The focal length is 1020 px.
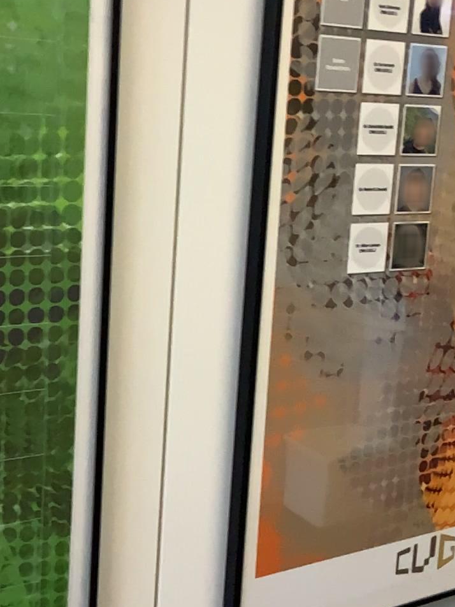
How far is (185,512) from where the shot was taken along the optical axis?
145cm

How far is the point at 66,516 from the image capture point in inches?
51.6

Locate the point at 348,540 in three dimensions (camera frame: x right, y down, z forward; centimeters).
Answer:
(19, 37, 162)

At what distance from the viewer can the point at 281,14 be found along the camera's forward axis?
1.35 meters

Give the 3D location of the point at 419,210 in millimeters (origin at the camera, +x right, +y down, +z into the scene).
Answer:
(297, -143, 1565)

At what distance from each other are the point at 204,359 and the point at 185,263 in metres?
0.14

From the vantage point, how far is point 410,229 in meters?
1.56

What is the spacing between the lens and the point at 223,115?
4.42 feet

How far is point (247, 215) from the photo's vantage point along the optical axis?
1.40 meters

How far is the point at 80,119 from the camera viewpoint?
47.6 inches

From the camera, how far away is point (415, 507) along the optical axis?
5.59 ft

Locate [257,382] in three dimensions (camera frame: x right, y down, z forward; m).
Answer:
(0.04, 0.11, 1.46)

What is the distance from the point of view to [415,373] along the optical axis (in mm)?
1639
